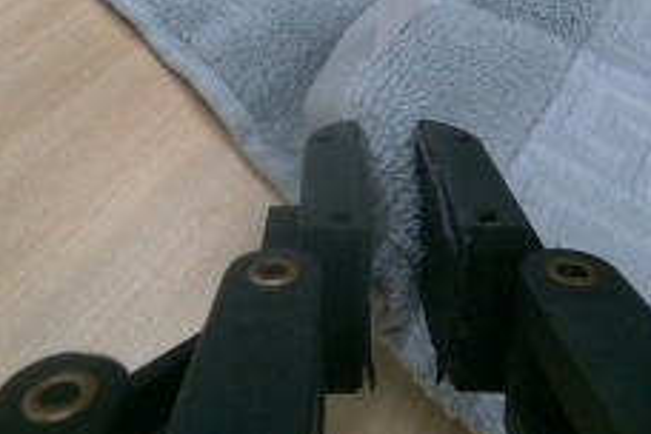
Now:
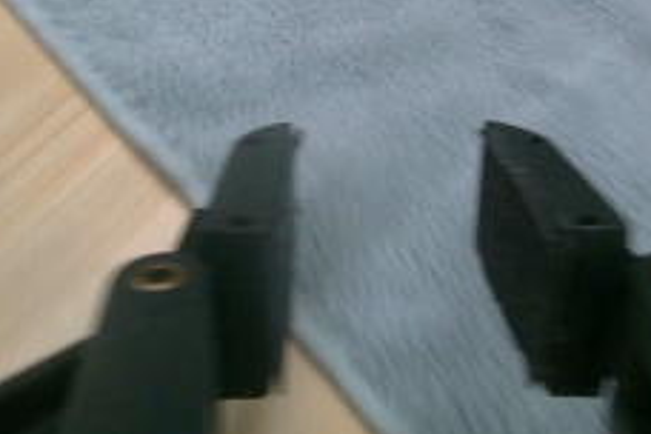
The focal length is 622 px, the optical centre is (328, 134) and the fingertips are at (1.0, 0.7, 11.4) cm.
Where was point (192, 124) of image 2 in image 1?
out of view
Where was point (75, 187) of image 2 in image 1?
[49, 32]
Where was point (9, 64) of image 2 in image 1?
out of view
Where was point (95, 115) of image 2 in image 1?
out of view
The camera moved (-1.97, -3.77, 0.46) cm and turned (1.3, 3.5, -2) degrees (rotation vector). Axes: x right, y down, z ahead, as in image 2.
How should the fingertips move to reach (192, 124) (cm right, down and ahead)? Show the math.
In image 1: out of view, so can't triangulate
Estimated depth ≈ 16.4 cm
Right of the camera = (x - centre x) * depth / focal length = (192 - 328) * 16.4 / 622 = -3.6 cm
Down from the camera = (y - centre y) * depth / focal length = (124 - 134) * 16.4 / 622 = -0.3 cm
Offset = (right, down, depth) - fingertips = (-3.6, -0.3, 16.4) - (1.0, 0.7, 11.4) = (-4.6, -1.0, 5.0) cm
Between the fingers? no
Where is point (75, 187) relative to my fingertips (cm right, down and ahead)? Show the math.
In image 1: (49, 32)
Lens distortion: small
Without the rotation = (49, 32) rotated by (-1.3, -3.5, 2) degrees = (7, 33)
Disparity in y = 33 - 187 = -154 px
Pixels from centre = 33 - 134 = -101 px
Depth = (focal length * move down - pixels from centre * move ahead) / disparity = (622 * (-3.77) - (-101) * 0.46) / (-154) = (-2344.94 - (-46.46)) / (-154) = -2298.48 / (-154) = 14.9 cm
Right of the camera = (x - centre x) * depth / focal length = (75 - 328) * 14.9 / 622 = -6.1 cm
Down from the camera = (y - centre y) * depth / focal length = (187 - 134) * 14.9 / 622 = 1.3 cm
Offset = (right, down, depth) - fingertips = (-6.1, 1.3, 14.9) - (1.0, 0.7, 11.4) = (-7.1, 0.6, 3.5) cm
Between the fingers? no
